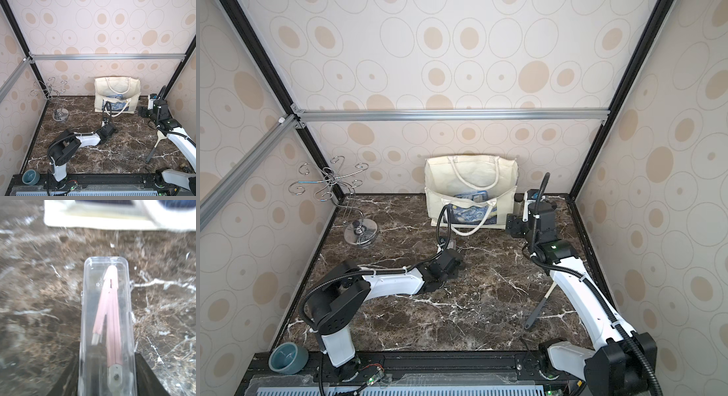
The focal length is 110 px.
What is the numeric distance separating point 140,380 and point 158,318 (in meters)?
0.096

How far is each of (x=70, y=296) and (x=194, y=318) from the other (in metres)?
0.179

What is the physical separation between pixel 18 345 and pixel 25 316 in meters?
0.033

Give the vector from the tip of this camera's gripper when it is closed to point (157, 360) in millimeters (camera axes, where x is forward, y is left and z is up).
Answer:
(34, -66, -22)

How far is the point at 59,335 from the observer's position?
145 millimetres

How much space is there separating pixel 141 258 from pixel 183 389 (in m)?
0.175

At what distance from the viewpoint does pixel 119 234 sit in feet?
0.654

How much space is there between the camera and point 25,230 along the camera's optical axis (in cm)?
20.3

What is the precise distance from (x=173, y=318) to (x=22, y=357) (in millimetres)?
198

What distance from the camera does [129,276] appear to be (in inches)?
6.63

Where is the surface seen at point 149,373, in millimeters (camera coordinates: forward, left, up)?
(68, -33, -45)

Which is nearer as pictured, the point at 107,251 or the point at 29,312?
the point at 29,312

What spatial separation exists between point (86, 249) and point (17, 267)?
11.0cm

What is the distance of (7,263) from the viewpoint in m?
0.181

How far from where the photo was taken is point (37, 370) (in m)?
0.133

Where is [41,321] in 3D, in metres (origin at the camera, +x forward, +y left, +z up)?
(0.151, 0.074, -0.029)

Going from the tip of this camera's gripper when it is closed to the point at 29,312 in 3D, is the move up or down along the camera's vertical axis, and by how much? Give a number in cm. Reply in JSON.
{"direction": "up", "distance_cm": 3.2}

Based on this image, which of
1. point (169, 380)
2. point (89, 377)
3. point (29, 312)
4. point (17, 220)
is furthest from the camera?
point (17, 220)

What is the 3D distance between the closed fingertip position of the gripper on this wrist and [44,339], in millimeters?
89

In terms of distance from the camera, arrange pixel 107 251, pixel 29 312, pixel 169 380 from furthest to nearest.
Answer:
pixel 107 251 > pixel 29 312 > pixel 169 380

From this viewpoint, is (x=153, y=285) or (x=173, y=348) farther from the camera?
(x=153, y=285)

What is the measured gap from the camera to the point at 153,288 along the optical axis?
16.1 cm

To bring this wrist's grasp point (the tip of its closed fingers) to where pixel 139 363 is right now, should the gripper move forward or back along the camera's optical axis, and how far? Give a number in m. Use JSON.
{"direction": "back", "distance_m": 0.018}

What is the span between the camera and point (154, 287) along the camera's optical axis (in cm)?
16.1

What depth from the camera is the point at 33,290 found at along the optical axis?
6.50 inches

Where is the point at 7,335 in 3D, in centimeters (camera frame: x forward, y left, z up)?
(14.6, 11.2, -4.3)

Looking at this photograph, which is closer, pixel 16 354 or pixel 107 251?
pixel 16 354
